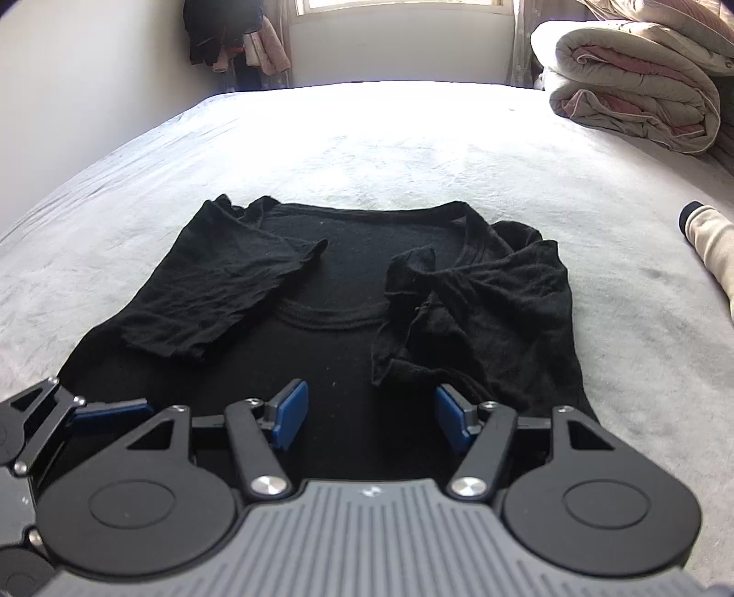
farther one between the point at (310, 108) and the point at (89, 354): point at (310, 108)
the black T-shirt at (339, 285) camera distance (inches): 9.0
